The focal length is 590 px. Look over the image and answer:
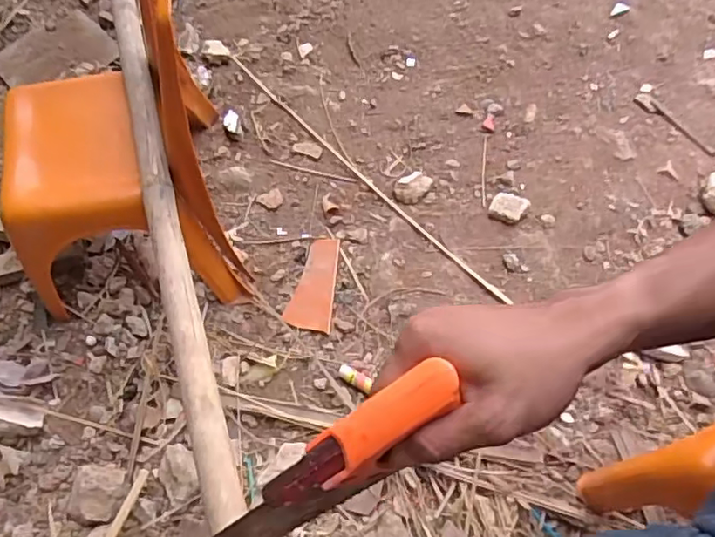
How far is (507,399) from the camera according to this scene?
11.86 inches

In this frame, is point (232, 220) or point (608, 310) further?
point (232, 220)

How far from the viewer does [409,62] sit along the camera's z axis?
1.10 meters

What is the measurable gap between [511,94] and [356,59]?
28.6 cm

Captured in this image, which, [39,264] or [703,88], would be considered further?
[703,88]

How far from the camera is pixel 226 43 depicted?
3.647ft

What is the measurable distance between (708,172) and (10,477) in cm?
108.6

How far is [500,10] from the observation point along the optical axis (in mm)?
1153

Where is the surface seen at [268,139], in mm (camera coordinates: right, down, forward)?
(-152, -218, 996)

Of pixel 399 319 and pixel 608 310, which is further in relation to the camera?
pixel 399 319

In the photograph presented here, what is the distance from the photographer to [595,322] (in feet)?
1.07

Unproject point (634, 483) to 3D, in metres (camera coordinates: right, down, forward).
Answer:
(0.281, 0.220, 0.614)

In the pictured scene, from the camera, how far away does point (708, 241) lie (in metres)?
0.37

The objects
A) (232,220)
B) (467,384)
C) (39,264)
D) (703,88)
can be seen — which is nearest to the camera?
(467,384)

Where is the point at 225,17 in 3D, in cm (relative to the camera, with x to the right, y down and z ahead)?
(-25.5, -48.0, 113.3)

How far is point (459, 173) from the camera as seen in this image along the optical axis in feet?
3.16

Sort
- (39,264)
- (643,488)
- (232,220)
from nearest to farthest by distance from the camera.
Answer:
(643,488)
(39,264)
(232,220)

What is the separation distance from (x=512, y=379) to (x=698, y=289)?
0.12 m

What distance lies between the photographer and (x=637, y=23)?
3.702ft

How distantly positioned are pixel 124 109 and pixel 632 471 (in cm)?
74.6

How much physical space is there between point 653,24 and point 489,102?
0.37m

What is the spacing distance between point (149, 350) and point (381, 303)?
1.075 feet

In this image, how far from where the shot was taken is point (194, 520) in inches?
26.62
